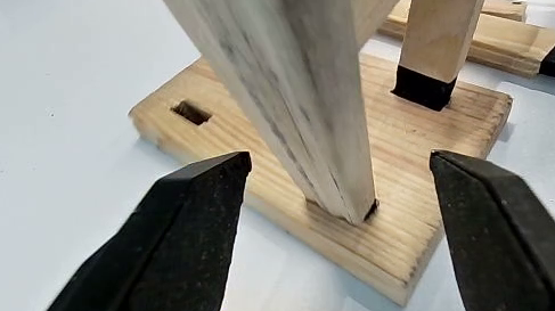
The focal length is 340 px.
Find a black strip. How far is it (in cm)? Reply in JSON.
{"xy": [418, 88], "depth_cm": 21.7}
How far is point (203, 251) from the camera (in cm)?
7.3
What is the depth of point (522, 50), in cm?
23.9
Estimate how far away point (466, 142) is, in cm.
19.5
